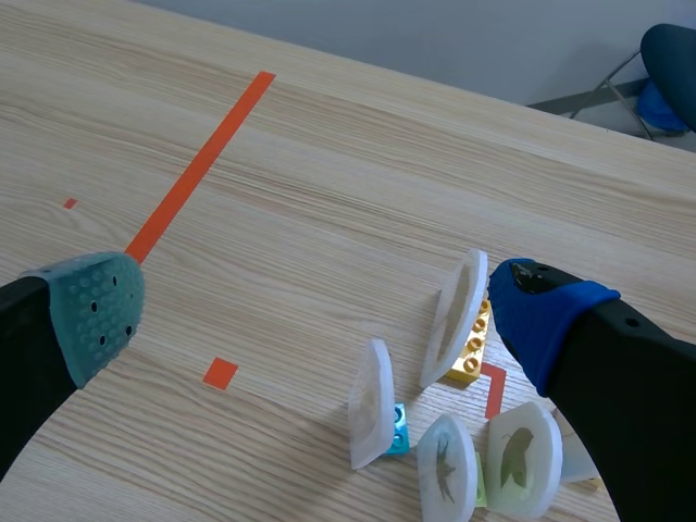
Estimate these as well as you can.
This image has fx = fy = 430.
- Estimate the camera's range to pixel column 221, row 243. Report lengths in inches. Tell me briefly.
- The distance from the camera to pixel column 221, row 243 is 14.8 inches.
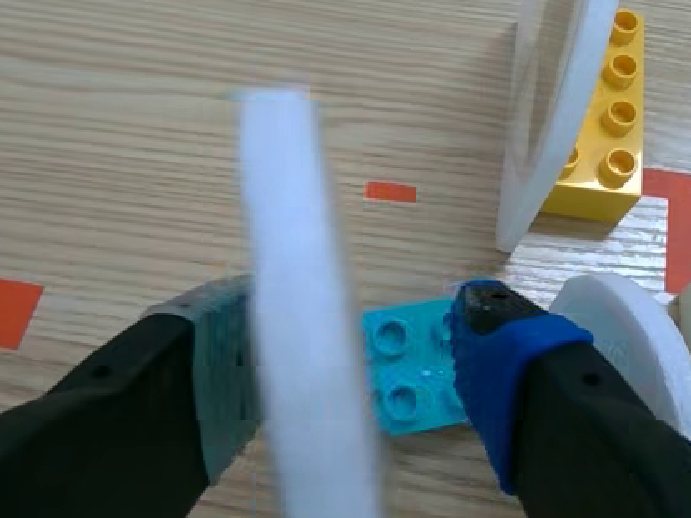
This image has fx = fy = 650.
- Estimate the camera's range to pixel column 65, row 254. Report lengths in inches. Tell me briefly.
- The distance from the camera to pixel column 65, row 254 is 8.4 inches.
